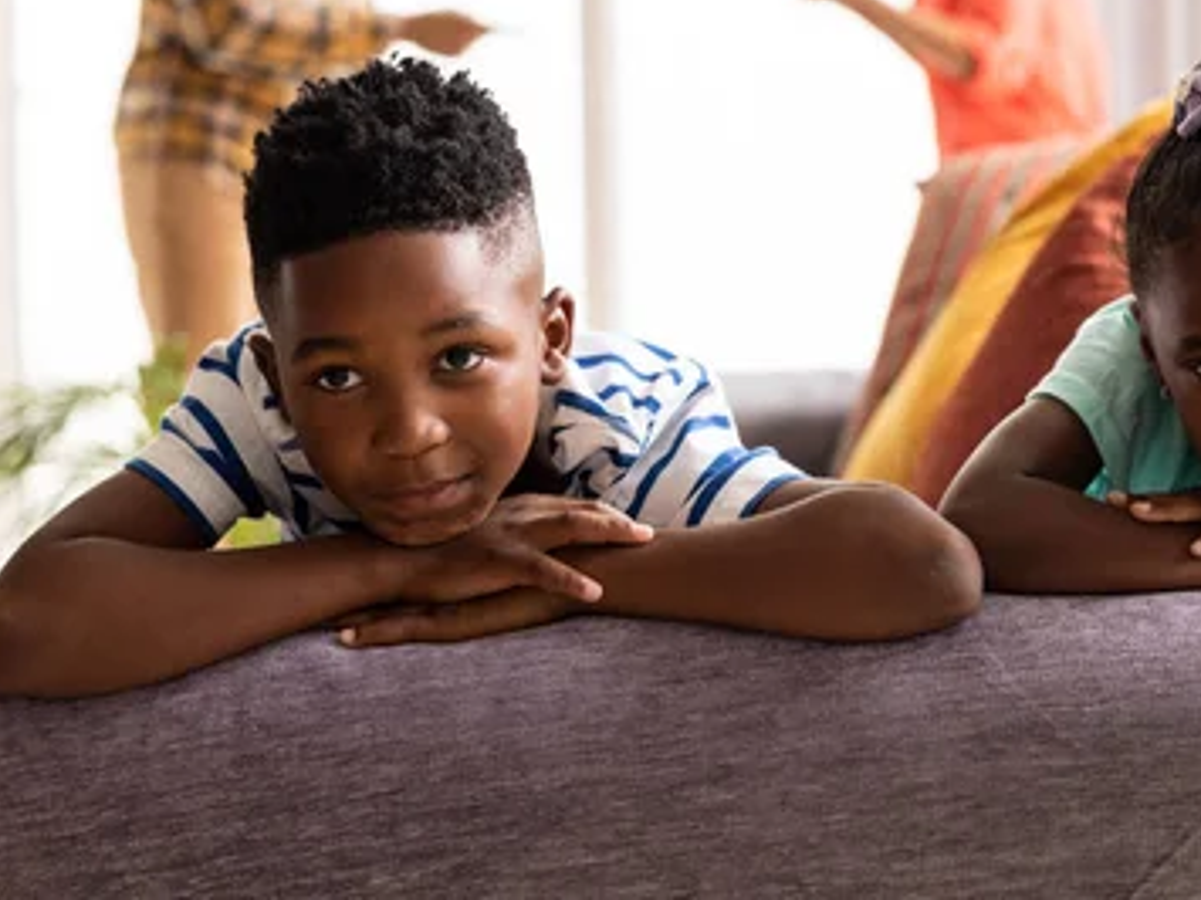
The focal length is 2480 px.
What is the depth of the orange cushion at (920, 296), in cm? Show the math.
Edges: (1081, 140), (831, 467)
Real size: about 41.0 cm
Size in the image = sqrt((1081 - 831)^2 + (467 - 140)^2) = 412 px
Distance = focal length * real size / size in the image = 2480 * 41.0 / 412 = 246.8 cm
